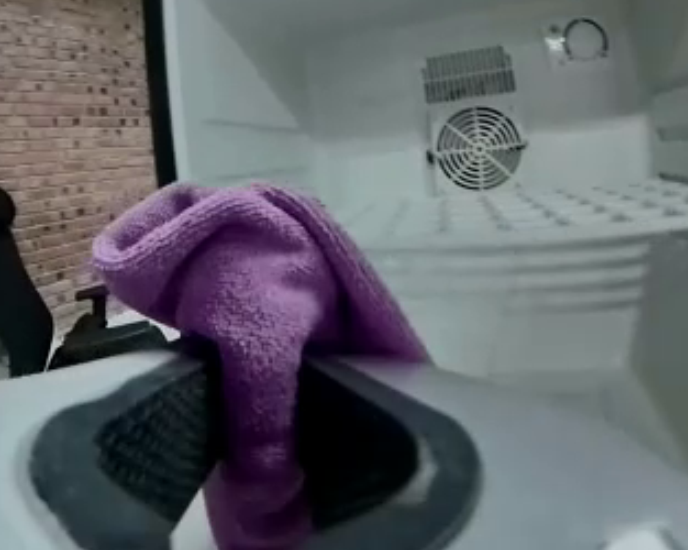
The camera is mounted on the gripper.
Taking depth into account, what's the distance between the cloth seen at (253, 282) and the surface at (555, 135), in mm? 318
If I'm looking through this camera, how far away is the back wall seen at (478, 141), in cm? 29.9
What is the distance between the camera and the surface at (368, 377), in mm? 91
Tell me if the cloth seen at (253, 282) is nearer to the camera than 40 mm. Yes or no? No
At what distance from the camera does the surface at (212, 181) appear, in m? 0.197
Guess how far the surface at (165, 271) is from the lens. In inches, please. 3.5
